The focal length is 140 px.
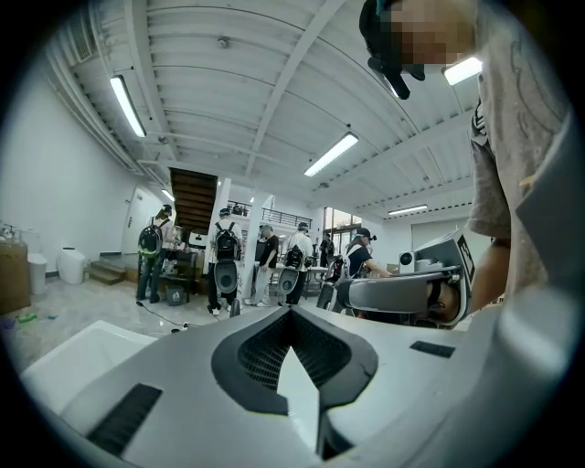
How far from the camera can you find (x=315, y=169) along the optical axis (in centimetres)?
221.5

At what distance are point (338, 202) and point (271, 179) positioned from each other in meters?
2.199

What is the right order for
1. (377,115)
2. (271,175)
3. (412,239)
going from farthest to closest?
1. (412,239)
2. (271,175)
3. (377,115)

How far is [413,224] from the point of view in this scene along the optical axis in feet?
14.102

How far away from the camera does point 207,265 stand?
104.33 inches

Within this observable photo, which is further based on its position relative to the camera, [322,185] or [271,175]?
[271,175]

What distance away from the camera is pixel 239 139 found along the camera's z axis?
2016 mm

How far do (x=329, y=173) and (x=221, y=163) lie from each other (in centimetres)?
237.9

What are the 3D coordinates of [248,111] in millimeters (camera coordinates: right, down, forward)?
(-609, -1679, 1464)

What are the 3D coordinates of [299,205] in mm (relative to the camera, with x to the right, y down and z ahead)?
(269, -1177, 5596)

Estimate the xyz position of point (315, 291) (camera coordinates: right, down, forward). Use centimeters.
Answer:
(61.9, 155.2, 352.7)

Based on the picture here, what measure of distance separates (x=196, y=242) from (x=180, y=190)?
152.0 centimetres

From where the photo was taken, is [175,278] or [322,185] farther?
[322,185]

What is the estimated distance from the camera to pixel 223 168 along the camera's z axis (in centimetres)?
267.3

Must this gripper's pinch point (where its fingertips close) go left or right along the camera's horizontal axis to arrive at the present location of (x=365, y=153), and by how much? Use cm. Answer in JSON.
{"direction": "right", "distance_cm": 123.6}

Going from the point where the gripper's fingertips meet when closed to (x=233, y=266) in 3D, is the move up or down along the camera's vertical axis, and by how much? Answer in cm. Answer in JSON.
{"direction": "down", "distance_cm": 39.9}

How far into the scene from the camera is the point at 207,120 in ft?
5.064

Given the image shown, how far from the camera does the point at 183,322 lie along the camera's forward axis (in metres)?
1.309

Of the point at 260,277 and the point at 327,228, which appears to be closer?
the point at 260,277

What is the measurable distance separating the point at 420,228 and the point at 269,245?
5.472m

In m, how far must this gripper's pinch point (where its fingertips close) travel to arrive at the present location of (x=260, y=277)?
2.556

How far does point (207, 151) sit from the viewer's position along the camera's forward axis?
2.274 meters

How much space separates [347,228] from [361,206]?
3.776ft

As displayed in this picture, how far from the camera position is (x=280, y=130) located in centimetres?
180.2

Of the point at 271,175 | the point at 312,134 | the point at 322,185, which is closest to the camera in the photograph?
the point at 312,134

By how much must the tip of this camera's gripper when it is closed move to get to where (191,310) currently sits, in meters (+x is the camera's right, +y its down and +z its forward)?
(-1.554, 1.120, 1.554)

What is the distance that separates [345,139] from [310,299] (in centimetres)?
325.4
